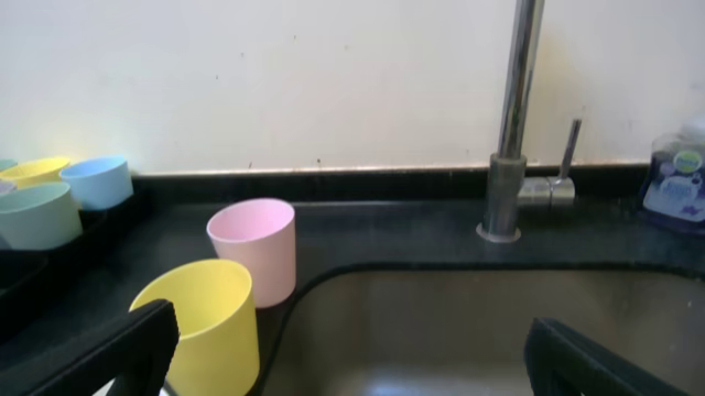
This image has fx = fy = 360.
- If objects in the photo were listed from top to bottom, which of the faucet located at x=512, y=190 or the yellow cup located at x=214, y=369 would come earlier?
A. the faucet
B. the yellow cup
- A
- Is this statement false or true: the yellow cup located at x=214, y=369 is not to the left of the faucet located at x=512, y=190?
A. false
B. true
- A
- If an editor dragged the two together until they overlapped, respecting occlusion by depth, which of the yellow cup located at x=214, y=369 or the faucet located at x=512, y=190 would stay fully visible?
A. the yellow cup
B. the faucet
- A
- Suppose each object is pasted where the other one was. Is the faucet located at x=512, y=190 now to the right or left of the yellow cup located at x=214, y=369?
A. right
B. left
- B
